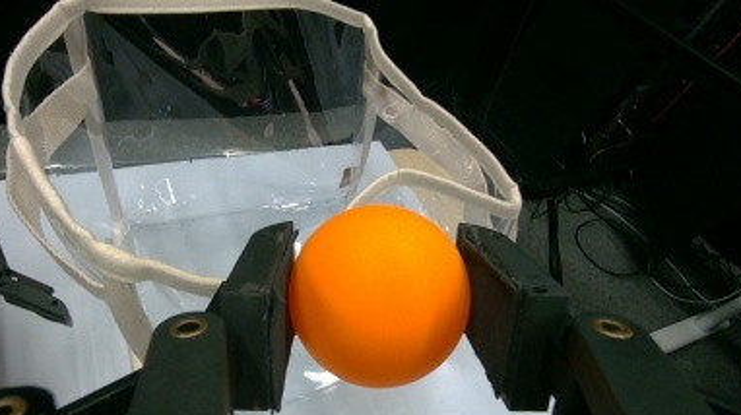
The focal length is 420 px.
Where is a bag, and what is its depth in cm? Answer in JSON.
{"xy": [216, 119], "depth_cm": 37.2}
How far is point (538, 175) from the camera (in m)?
1.581
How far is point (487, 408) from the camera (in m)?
0.359
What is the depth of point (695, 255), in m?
1.617
